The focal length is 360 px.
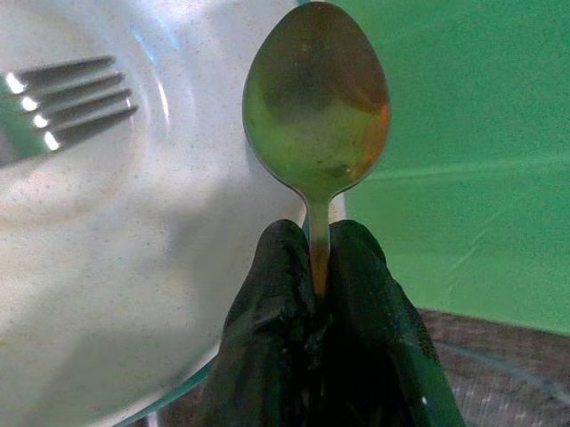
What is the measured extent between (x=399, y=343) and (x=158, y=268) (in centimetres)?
9.4

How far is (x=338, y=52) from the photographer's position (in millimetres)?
111

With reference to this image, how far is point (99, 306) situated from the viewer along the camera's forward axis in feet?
0.38

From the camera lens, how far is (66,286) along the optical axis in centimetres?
11.7

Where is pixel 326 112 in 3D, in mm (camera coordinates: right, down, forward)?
(12, -30, 110)

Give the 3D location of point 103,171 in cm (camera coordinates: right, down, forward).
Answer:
(-6.8, -1.5, 13.3)

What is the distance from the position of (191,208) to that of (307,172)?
5.2 cm

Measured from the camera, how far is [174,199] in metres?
0.14

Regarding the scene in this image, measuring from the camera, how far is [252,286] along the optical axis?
70 millimetres

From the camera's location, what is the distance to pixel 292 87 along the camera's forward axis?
0.11m

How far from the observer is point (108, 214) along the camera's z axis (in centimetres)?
13.2

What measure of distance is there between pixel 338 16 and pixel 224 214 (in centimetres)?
7.8

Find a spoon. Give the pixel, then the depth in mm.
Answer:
(317, 108), 110 mm

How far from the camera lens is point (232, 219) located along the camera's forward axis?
0.14m
